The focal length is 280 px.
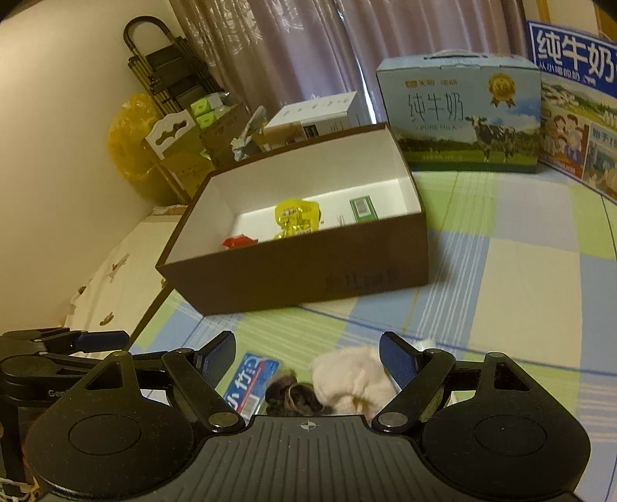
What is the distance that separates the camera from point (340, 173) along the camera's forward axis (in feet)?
1.63

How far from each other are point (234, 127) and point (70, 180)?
3.166 ft

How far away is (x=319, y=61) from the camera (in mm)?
1254

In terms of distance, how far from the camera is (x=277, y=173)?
508 mm

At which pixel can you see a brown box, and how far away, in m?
(301,270), 0.330 m

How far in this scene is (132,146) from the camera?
121.6 centimetres

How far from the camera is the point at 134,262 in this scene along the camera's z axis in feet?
4.10

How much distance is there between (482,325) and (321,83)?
5.046ft

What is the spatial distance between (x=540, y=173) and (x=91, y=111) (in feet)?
6.28

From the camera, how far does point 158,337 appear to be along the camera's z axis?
0.43 meters

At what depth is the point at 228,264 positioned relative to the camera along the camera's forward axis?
0.33 m

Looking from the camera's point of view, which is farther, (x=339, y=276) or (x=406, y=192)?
(x=406, y=192)

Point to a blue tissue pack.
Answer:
(251,380)

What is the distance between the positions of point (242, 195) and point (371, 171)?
0.25 metres

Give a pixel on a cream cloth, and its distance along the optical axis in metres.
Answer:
(355, 377), 0.240 metres

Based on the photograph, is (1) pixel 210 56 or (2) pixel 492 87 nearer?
(2) pixel 492 87

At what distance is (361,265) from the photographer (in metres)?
0.32

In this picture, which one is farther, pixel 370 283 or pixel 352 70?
pixel 352 70

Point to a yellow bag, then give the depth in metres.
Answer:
(127, 143), 1.195 metres

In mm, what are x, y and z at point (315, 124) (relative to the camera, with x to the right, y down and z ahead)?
(13, -266, 493)

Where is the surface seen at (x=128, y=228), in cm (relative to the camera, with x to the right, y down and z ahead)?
(-109.9, -23.8, 151.0)
